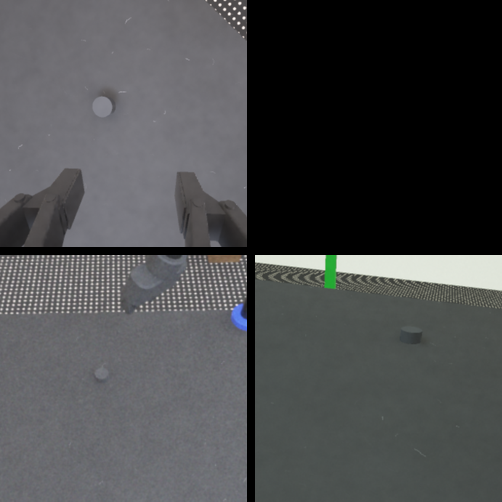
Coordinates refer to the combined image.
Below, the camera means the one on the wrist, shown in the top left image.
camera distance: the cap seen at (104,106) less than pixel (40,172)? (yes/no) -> yes
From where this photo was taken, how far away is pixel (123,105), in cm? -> 34.3
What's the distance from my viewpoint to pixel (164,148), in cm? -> 33.3
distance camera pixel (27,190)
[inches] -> 16.8
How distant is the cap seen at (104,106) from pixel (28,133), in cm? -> 17.5
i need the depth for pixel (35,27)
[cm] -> 36.9
